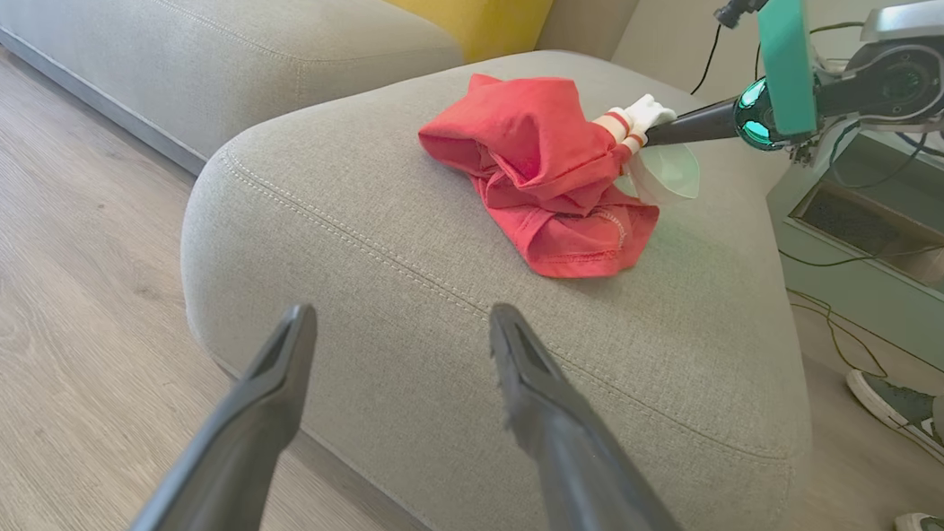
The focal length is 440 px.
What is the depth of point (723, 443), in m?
0.26
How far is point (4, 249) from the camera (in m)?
0.65
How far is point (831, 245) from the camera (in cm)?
108.5
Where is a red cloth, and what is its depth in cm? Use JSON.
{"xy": [538, 158], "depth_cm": 28.7}
